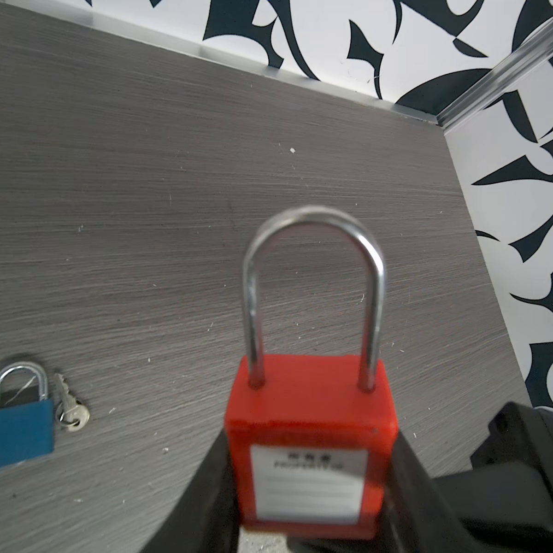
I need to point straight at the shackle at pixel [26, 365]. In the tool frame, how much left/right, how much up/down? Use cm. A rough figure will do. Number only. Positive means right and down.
(-20, 8)
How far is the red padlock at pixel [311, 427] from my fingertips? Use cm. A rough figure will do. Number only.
3
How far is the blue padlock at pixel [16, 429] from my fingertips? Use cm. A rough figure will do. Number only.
24
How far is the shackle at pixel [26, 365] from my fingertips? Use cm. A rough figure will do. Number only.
24
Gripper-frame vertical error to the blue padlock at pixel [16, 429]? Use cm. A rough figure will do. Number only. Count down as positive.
10
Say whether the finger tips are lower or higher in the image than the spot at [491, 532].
higher
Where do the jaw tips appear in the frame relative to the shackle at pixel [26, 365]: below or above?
below
